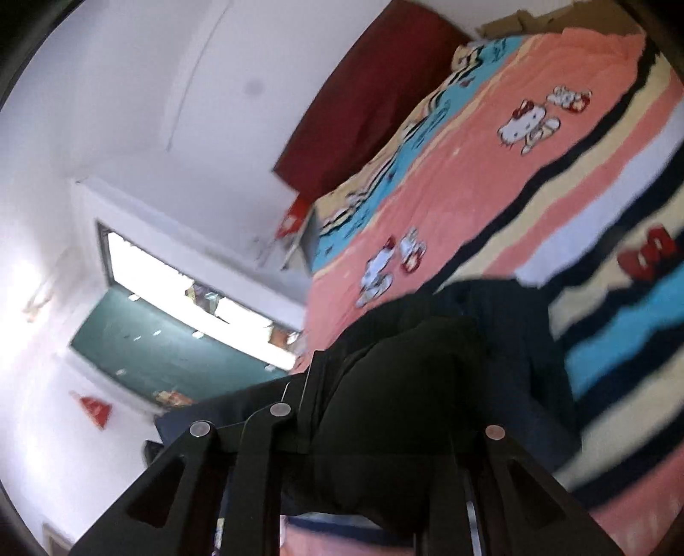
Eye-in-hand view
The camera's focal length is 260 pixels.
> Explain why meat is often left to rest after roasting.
Resting lets the juices settle back through the meat, so it stays moist when sliced.
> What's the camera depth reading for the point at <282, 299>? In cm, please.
156.2 centimeters
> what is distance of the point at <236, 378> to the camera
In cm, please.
204.4 centimeters
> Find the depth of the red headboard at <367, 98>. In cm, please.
117.1 centimeters
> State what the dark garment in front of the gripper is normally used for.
Wearing to keep warm
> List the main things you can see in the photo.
A bed with a striped cartoon-print cover, a dark garment, a red headboard, a window and the gripper are in view.
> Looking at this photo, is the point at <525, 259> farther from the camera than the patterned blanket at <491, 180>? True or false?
False
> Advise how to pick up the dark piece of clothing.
Pinch a thick fold and lift gently
